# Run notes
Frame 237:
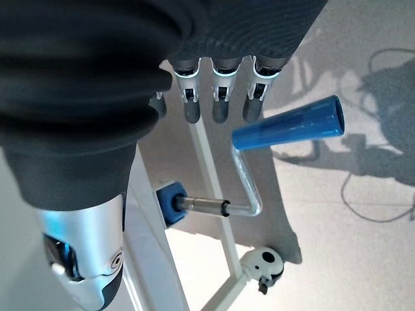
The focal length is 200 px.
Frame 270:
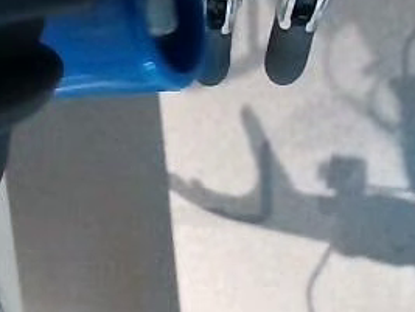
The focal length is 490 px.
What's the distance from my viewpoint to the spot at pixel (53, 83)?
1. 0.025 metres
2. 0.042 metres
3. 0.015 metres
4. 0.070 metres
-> 4
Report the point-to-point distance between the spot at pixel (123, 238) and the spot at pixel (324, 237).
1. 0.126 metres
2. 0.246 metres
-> 2
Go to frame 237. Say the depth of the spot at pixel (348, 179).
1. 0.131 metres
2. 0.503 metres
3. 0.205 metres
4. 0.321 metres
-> 2
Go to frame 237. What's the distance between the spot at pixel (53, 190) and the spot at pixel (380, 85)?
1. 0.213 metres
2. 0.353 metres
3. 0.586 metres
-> 3
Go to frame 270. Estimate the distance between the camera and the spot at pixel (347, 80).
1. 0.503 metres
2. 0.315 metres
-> 1
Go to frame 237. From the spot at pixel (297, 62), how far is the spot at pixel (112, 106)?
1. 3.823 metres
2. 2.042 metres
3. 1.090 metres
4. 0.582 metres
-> 4
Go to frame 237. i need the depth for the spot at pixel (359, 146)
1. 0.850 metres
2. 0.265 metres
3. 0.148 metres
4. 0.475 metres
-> 4
